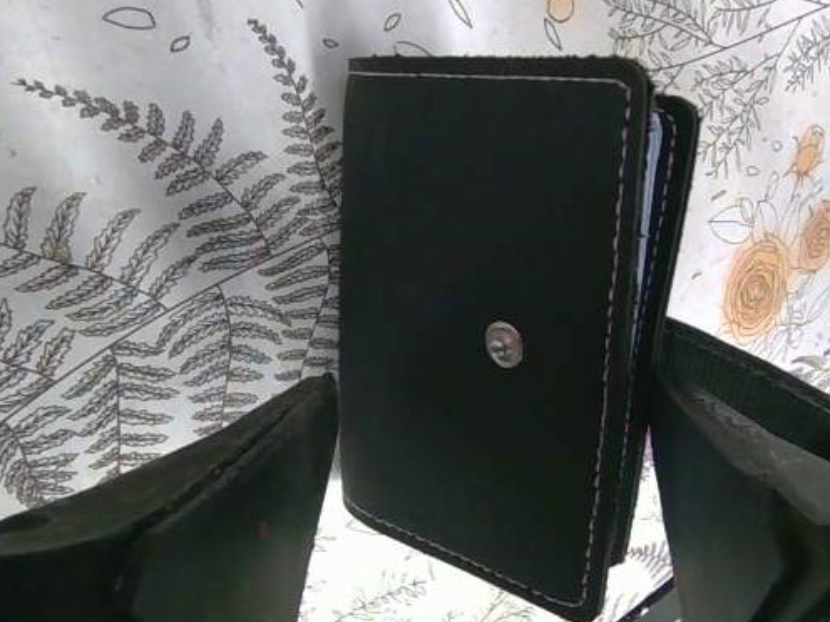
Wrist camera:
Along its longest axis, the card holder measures 0.105 metres.
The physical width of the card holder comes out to 0.066 metres.
